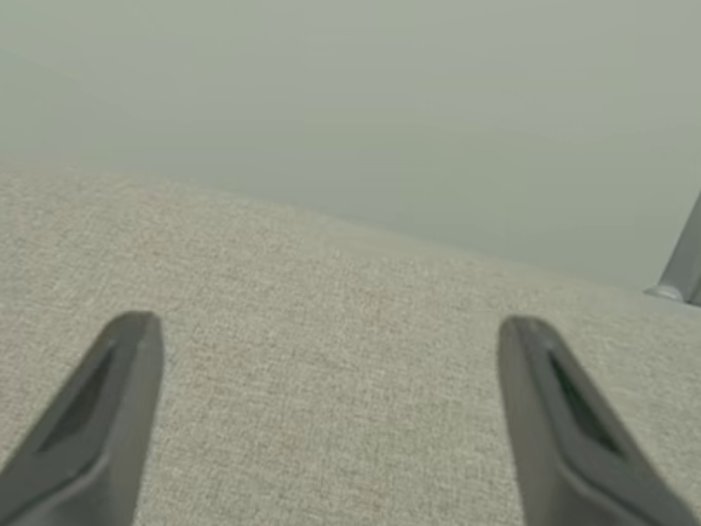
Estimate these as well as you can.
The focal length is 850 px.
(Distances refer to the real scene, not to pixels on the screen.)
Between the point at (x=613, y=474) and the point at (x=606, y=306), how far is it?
approx. 36.2 cm
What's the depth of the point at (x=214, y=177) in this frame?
approx. 78.6 cm
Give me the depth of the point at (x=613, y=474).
approx. 8.0 cm
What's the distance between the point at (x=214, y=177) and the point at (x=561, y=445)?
approx. 72.4 cm
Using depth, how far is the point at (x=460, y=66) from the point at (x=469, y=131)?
approx. 5.6 cm
